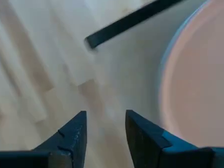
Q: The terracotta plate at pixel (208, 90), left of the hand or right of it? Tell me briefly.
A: Going by the photo, right.
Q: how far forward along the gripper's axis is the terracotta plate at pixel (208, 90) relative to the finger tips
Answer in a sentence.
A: The terracotta plate at pixel (208, 90) is 0.052 m ahead.
